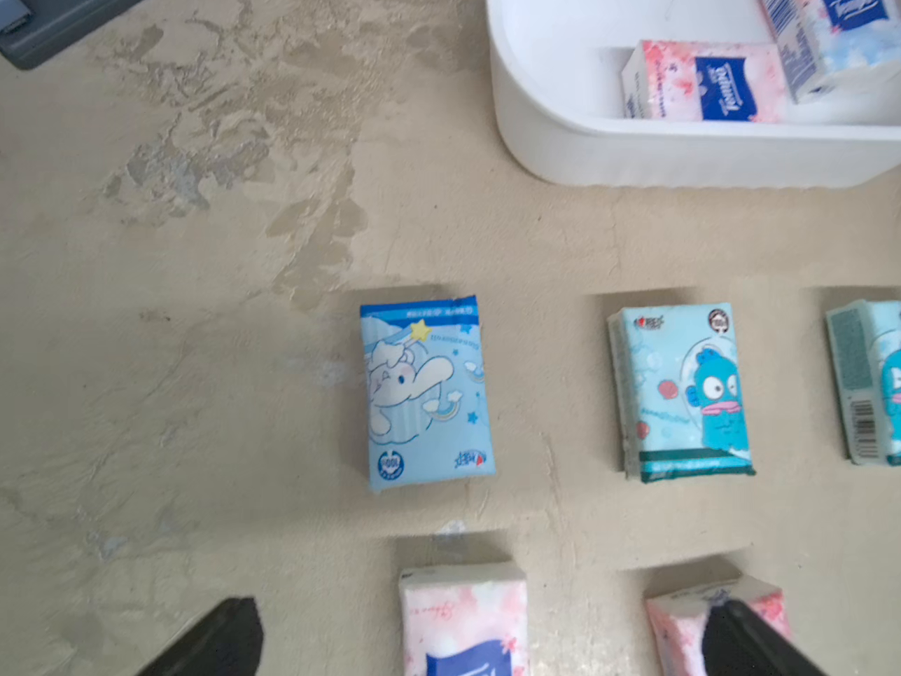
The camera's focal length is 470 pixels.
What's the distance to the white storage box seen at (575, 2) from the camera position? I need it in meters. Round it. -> Around 0.26m.
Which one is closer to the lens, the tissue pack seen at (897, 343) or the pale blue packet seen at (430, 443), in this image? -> The pale blue packet, it seems.
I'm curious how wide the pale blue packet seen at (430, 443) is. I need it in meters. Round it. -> My estimate is 0.05m.
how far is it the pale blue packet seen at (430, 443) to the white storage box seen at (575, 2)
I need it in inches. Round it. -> Best guess: 10in.
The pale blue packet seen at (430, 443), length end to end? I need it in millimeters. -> Approximately 70mm.
